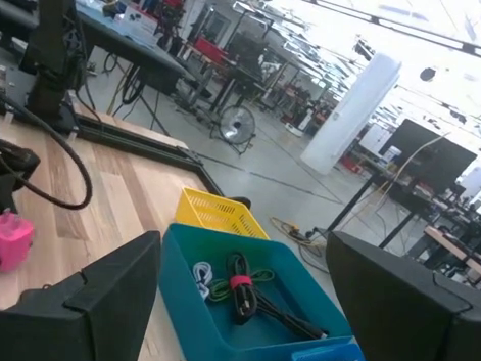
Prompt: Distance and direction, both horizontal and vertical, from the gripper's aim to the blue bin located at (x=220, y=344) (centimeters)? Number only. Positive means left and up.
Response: 0.5, -19.8

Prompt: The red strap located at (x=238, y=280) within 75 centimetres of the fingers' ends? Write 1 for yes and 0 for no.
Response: 1

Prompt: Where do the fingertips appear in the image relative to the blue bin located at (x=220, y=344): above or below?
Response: above

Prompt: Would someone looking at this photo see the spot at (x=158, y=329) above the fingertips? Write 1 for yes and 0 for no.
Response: 0

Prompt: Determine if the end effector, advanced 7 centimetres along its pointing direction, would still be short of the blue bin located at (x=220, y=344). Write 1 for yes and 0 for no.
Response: 1

